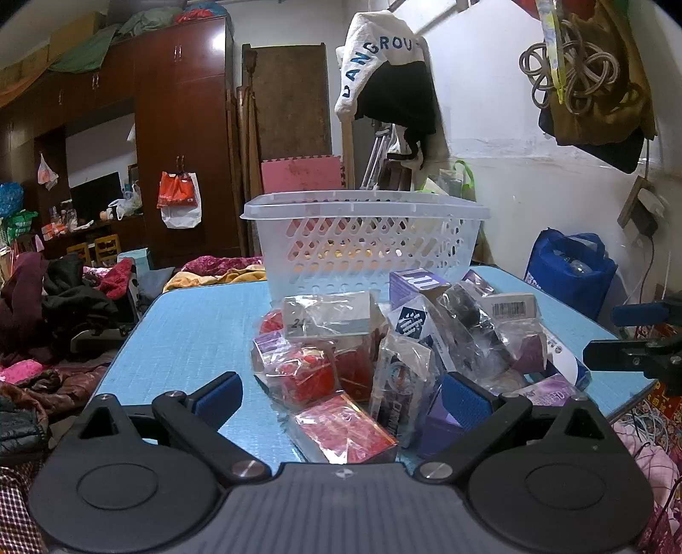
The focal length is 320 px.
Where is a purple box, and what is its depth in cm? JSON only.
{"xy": [408, 283], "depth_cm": 28.4}
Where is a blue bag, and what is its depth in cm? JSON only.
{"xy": [550, 274], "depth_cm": 65.8}
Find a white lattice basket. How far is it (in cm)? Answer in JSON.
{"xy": [323, 241], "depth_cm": 32.6}
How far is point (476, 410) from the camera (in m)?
0.104
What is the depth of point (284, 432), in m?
0.206
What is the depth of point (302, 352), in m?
0.215
